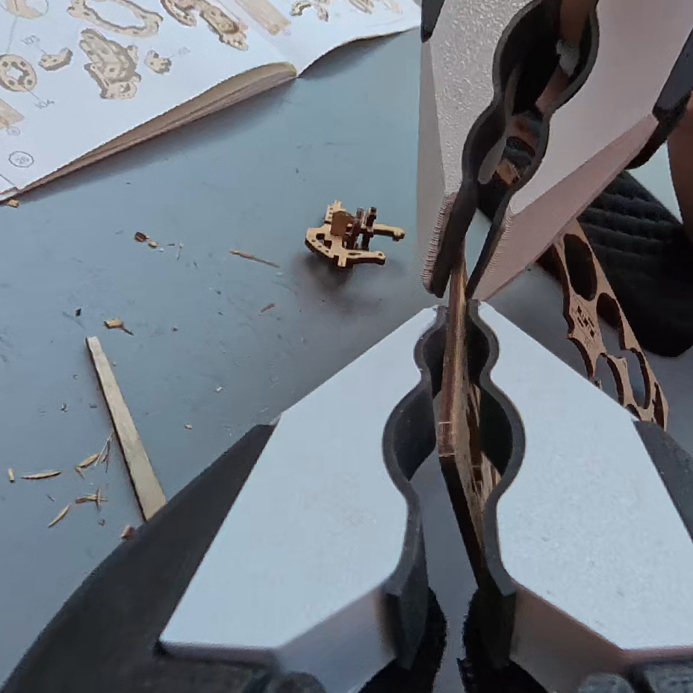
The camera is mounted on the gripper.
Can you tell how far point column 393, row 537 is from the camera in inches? 3.0 inches.
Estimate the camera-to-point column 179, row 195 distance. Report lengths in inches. 9.4 inches.
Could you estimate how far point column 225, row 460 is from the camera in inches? 3.7 inches.
